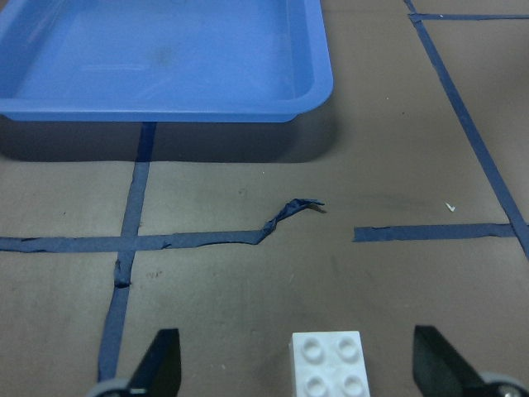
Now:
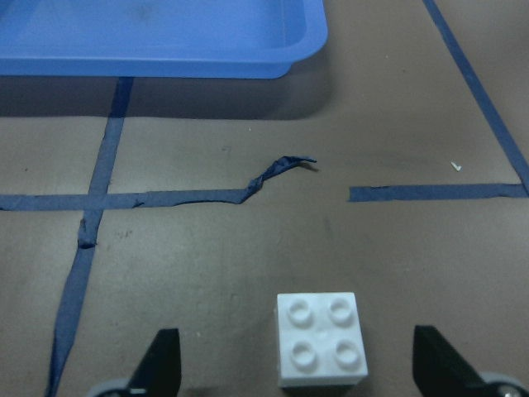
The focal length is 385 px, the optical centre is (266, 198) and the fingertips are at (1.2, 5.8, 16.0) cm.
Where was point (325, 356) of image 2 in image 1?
[334, 389]
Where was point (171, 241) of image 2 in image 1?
[196, 281]
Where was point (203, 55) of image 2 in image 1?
[221, 107]
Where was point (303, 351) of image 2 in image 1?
[315, 384]
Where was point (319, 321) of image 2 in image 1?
[329, 357]
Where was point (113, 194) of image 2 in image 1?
[143, 236]
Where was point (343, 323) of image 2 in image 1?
[350, 359]
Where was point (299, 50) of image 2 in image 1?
[307, 101]
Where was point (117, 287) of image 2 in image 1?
[151, 323]
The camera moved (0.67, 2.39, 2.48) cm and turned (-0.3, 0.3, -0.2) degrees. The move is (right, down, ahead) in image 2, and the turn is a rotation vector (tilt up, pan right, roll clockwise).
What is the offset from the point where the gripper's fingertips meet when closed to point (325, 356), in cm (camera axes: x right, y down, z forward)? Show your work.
Match in image 1: (334, 389)
Lens distortion: small
Corrected for the turn = (334, 389) rotated by (0.3, -0.3, 0.2) degrees = (331, 387)
Shift in y = 387 - 356 = 31 px
Pixels from centre = 387 - 198 = 189 px
Depth = (focal length * move down - pixels from centre * move ahead) / shift = (385 * 2.39 - 189 * 2.48) / 31 = (920.15 - 468.72) / 31 = 451.43 / 31 = 14.6 cm
Right of the camera = (x - centre x) * depth / focal length = (325 - 266) * 14.6 / 385 = 2.2 cm
Down from the camera = (y - centre y) * depth / focal length = (356 - 198) * 14.6 / 385 = 6.0 cm
From the fingertips = (right, down, depth) - fingertips = (2.2, 6.0, 14.6) - (1.2, 5.8, 16.0) = (1.0, 0.2, -1.4) cm
Between the fingers? yes
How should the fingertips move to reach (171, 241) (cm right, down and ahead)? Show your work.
Match in image 1: (196, 281)
Lens distortion: small
Corrected for the turn = (196, 281) rotated by (0.3, -0.3, 0.2) degrees = (194, 279)
Shift in y = 279 - 241 = 38 px
Pixels from centre = 279 - 198 = 81 px
Depth = (focal length * move down - pixels from centre * move ahead) / shift = (385 * 2.39 - 81 * 2.48) / 38 = (920.15 - 200.88) / 38 = 719.27 / 38 = 18.9 cm
Right of the camera = (x - centre x) * depth / focal length = (171 - 266) * 18.9 / 385 = -4.7 cm
Down from the camera = (y - centre y) * depth / focal length = (241 - 198) * 18.9 / 385 = 2.1 cm
From the fingertips = (right, down, depth) - fingertips = (-4.7, 2.1, 18.9) - (1.2, 5.8, 16.0) = (-5.9, -3.7, 2.9) cm
Between the fingers? no
